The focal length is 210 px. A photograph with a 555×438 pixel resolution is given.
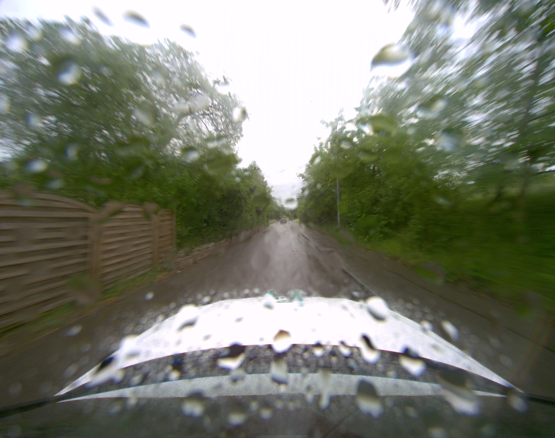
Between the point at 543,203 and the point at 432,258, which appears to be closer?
the point at 543,203

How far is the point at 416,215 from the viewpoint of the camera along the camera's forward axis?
5.60 m

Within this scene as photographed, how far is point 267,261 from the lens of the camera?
7708mm

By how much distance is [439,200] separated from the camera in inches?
240

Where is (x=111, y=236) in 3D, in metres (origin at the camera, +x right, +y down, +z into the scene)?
(-3.59, 0.39, 4.38)

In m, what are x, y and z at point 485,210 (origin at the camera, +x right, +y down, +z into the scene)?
(4.59, -0.15, 4.67)

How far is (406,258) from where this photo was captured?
19.2 ft

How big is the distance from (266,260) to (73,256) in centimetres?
536

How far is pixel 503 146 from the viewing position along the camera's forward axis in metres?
3.33

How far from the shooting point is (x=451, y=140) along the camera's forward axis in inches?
139

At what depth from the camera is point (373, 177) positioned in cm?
929

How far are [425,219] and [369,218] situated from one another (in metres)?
3.97

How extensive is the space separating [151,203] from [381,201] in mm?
7932

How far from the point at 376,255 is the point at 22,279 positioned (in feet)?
27.1

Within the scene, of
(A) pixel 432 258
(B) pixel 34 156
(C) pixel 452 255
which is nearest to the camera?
(C) pixel 452 255

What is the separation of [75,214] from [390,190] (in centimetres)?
810

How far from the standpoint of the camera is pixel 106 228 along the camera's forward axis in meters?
4.24

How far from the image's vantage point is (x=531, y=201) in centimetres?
392

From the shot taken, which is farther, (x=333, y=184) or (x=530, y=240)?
(x=333, y=184)

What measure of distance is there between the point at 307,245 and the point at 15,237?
33.7 feet

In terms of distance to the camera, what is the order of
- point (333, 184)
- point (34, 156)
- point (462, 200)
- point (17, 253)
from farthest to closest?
point (333, 184)
point (34, 156)
point (462, 200)
point (17, 253)

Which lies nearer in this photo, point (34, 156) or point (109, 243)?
point (109, 243)

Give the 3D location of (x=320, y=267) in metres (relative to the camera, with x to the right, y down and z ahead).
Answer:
(1.25, 1.57, 6.71)
